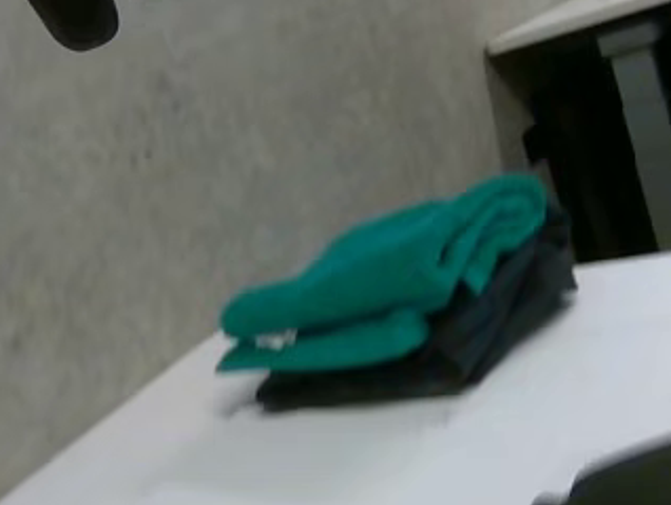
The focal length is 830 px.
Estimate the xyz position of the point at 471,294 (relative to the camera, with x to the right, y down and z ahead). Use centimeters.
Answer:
(9.4, 2.9, 56.5)

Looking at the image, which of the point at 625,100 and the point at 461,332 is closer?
the point at 461,332

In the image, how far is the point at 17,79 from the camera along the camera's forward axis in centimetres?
76.3

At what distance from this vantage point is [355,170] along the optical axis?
1.184 metres

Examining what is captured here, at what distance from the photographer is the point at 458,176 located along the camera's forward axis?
1.442 m

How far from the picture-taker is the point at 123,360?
2.676ft

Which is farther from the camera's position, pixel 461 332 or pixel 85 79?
pixel 85 79

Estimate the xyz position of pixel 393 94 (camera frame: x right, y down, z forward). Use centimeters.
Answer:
(9.3, -25.1, 130.5)

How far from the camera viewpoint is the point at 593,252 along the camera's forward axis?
1.735 metres

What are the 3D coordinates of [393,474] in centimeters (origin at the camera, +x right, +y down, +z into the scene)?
(3.6, 13.4, 50.2)

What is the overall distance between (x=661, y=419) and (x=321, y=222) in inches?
27.34

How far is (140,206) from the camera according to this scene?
0.859m

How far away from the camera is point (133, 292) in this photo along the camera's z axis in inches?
32.91

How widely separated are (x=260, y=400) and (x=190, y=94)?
0.410m

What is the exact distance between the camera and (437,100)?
56.07 inches

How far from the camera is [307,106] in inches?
43.75

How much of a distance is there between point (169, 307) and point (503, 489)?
0.505 meters

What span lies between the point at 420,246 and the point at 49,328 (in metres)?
0.383

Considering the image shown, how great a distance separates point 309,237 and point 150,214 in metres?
0.261

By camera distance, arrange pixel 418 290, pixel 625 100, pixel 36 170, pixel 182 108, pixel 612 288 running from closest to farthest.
1. pixel 418 290
2. pixel 612 288
3. pixel 36 170
4. pixel 182 108
5. pixel 625 100

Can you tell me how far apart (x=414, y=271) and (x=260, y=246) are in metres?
0.482

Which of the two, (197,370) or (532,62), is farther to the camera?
(532,62)

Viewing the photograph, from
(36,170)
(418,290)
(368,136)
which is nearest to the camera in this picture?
(418,290)
